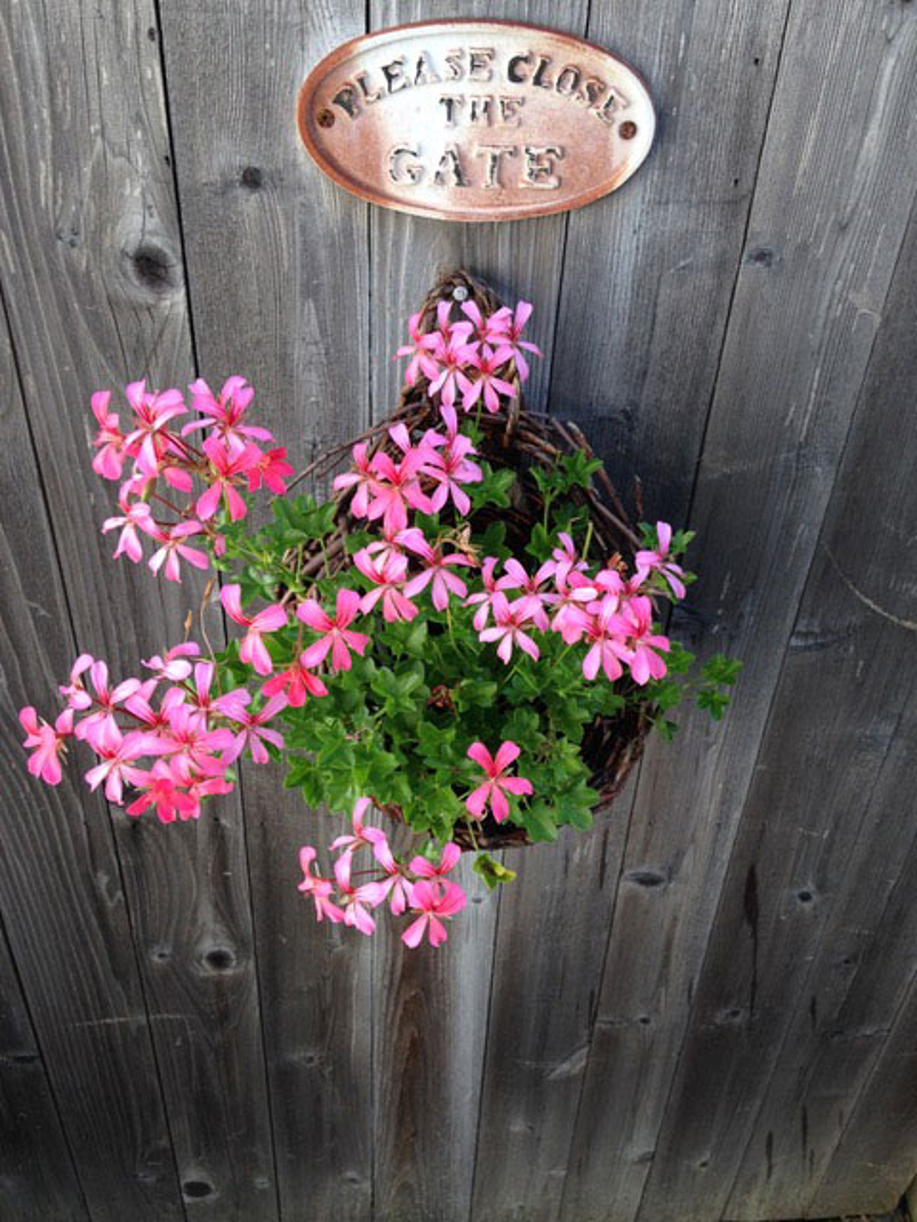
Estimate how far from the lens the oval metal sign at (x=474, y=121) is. Roughly 31.7 inches
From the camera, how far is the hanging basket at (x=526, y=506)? Roughly 34.4 inches
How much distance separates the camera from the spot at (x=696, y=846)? Roughly 43.5 inches
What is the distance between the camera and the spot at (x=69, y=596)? Roughly 37.3 inches
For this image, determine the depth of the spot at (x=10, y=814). Roughly 41.0 inches
